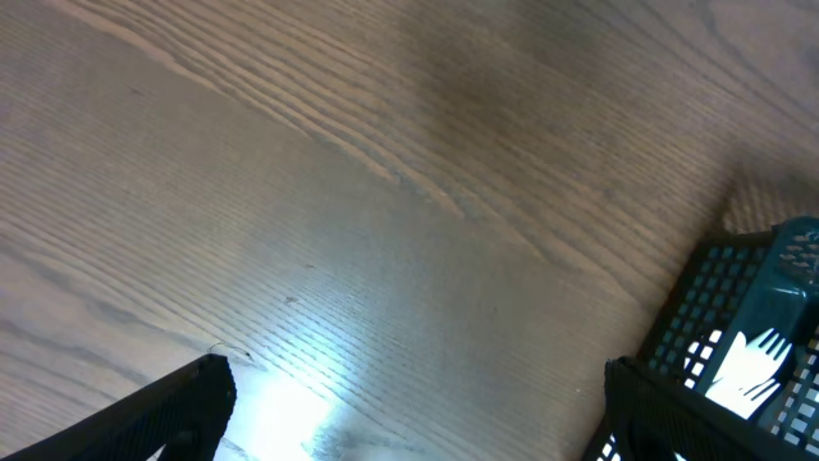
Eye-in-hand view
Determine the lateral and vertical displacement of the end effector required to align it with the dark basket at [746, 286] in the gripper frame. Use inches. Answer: right by 8.4, then down by 3.0
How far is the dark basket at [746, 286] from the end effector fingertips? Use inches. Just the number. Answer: 10.7
